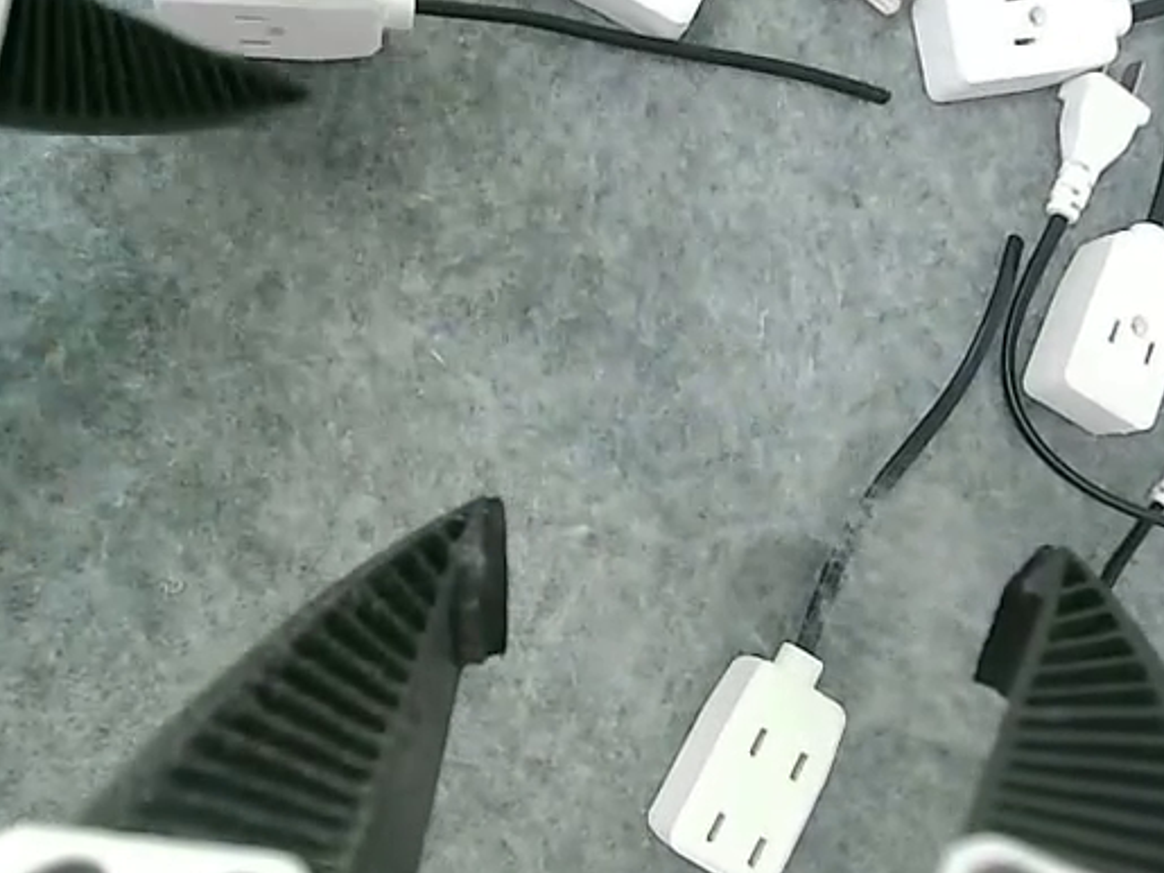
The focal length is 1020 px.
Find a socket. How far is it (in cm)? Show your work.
Location: (751, 767)
Edges: (702, 868), (809, 653)
Size in the image = √((809 − 702)² + (868 − 653)²) = 240 px
True size ≈ 5.7 cm
Distance from the camera = focal length × true size ÷ size in the image = 1020 × 5.7 ÷ 240 = 24.2 cm
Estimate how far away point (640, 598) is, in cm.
26.1
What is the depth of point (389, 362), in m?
0.25
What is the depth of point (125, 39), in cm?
15.1
